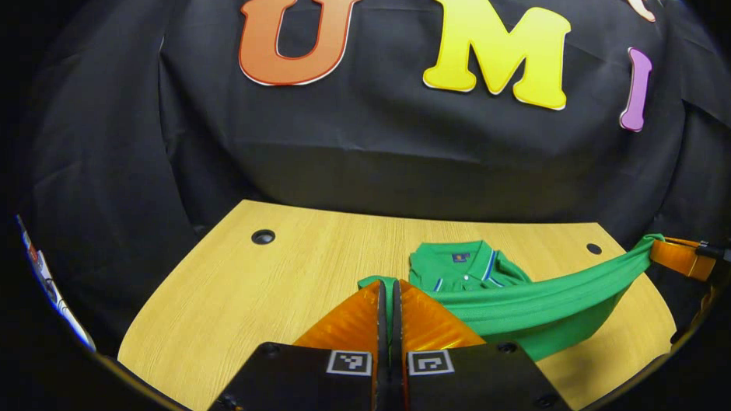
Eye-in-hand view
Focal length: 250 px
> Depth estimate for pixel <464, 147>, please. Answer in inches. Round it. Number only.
20
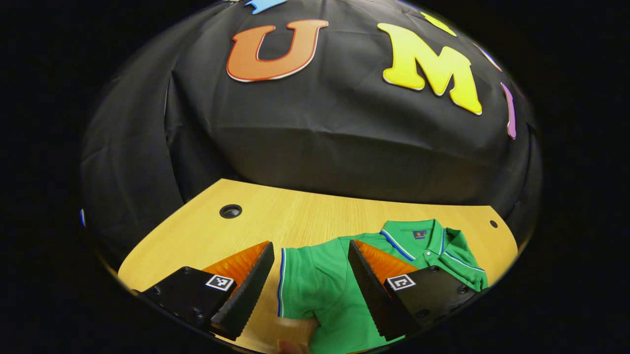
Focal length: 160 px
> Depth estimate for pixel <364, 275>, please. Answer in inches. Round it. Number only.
4
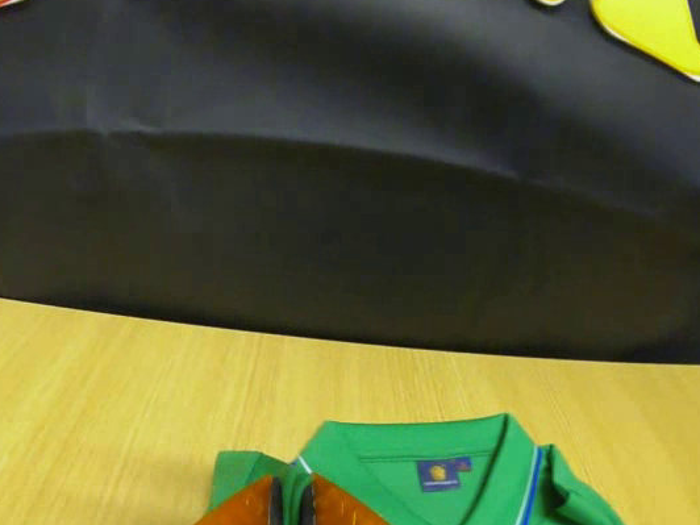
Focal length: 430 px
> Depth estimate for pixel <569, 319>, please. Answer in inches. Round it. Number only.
14
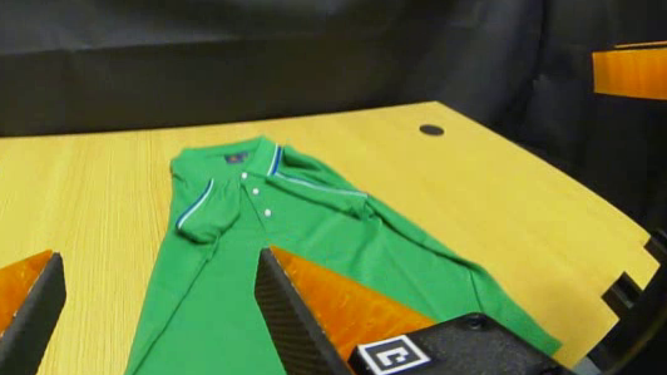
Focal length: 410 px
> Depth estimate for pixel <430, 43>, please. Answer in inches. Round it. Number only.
35
